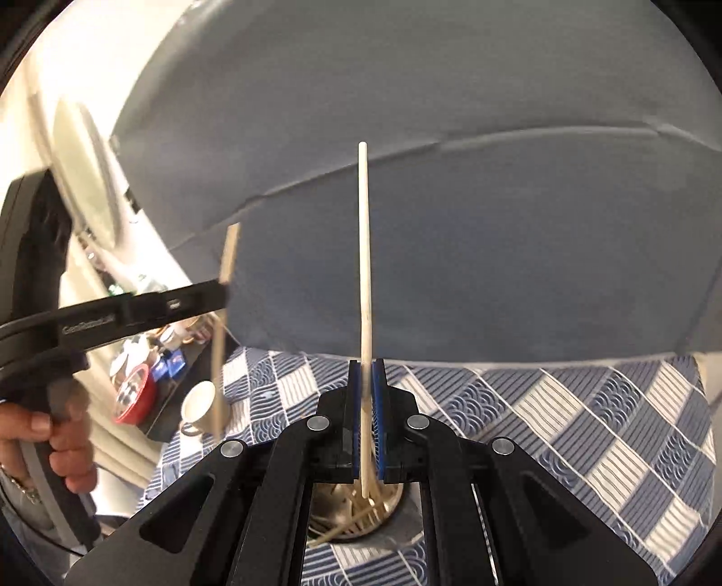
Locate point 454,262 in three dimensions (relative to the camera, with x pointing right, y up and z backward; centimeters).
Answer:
(9.8, 4.0, -27.6)

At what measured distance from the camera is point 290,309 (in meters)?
0.453

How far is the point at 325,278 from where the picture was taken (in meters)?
0.367

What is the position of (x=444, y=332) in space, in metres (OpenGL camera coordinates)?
(0.113, -0.044, -0.359)

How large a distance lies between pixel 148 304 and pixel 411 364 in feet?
1.286

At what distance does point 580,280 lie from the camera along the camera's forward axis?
0.224m

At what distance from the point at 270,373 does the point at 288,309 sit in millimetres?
177

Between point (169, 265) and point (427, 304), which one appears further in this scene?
point (169, 265)

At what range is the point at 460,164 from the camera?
0.203 meters

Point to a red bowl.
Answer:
[133, 396]

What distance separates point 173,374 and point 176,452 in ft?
0.626

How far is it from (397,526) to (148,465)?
2.097 feet

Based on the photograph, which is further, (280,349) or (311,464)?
(280,349)

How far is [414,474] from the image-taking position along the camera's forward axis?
67 mm

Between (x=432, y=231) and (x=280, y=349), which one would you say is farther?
(x=280, y=349)

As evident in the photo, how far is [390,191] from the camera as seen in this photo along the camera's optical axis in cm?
24.8

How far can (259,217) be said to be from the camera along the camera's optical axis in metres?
0.331

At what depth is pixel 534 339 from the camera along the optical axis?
1.006ft
